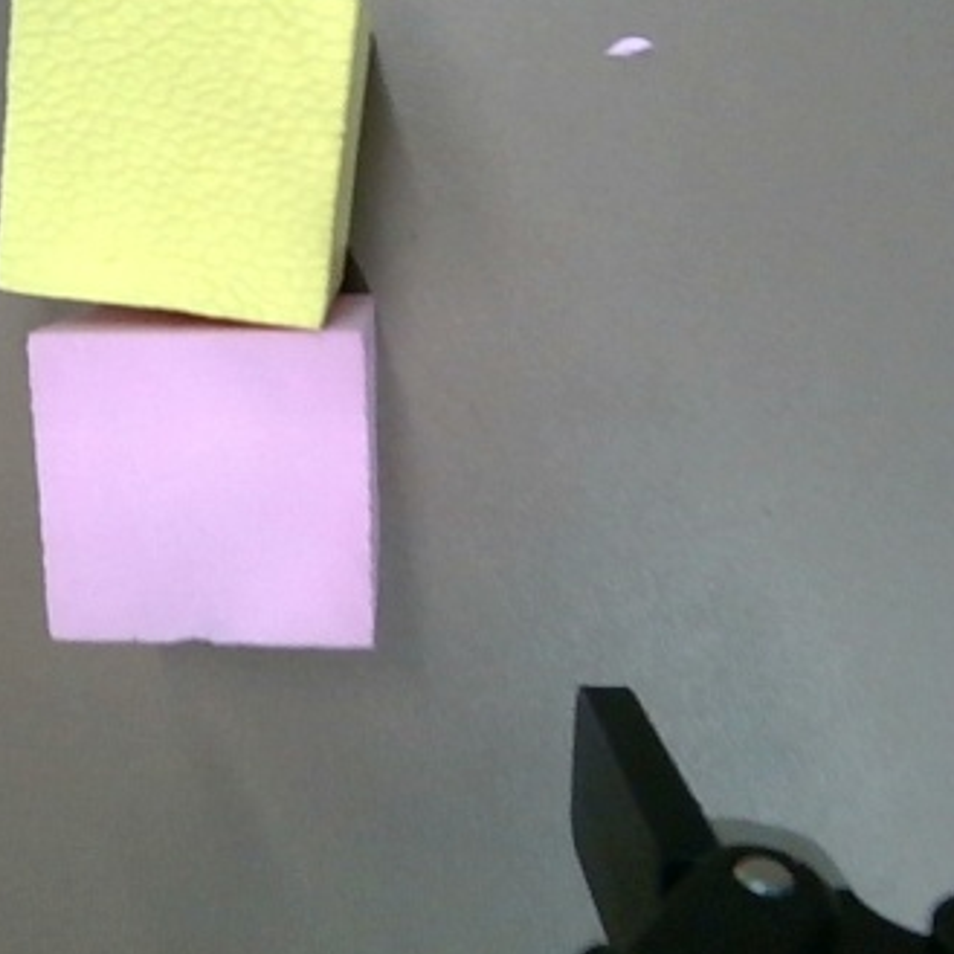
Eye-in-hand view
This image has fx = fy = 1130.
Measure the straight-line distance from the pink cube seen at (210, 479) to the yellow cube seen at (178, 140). approx 6.2 cm
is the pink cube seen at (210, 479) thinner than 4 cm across No
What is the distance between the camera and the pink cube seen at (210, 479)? Approximately 20.8 cm.
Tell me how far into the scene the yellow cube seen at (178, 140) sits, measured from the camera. Approximately 19.8 cm.
